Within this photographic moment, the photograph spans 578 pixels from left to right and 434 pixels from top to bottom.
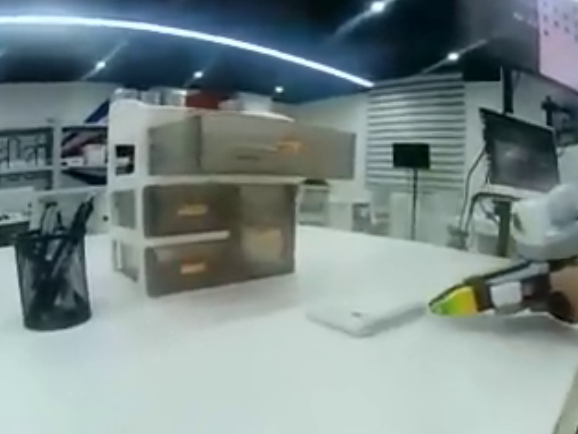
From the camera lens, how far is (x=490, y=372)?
0.870 ft

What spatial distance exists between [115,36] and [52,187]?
80.01 inches

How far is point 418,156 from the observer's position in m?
5.17

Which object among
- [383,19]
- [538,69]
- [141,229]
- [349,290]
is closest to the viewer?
[141,229]

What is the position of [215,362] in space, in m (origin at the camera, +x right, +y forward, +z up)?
(-0.059, 0.288, -0.114)

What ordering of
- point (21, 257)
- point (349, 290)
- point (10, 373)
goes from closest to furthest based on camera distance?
point (10, 373), point (21, 257), point (349, 290)

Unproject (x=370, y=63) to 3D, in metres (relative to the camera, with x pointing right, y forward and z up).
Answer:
(1.096, 4.994, 2.135)

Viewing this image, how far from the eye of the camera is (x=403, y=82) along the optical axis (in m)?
5.37

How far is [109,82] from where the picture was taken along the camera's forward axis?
502.9 centimetres

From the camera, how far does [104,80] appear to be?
4.95m

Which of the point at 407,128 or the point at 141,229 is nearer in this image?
the point at 141,229

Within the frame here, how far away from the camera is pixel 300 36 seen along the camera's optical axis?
13.947 feet

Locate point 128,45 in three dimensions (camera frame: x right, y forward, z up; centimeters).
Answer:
(-190.6, 414.7, 216.6)

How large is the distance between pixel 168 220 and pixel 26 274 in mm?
172

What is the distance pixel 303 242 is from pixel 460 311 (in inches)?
22.88

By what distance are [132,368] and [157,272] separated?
0.17 meters

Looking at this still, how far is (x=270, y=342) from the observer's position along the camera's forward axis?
1.088 feet

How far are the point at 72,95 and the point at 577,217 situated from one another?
18.652 feet

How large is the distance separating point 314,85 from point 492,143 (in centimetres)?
530.6

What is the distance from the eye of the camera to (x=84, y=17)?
115.34 inches

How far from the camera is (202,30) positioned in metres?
3.83

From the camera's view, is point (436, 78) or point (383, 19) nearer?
point (383, 19)
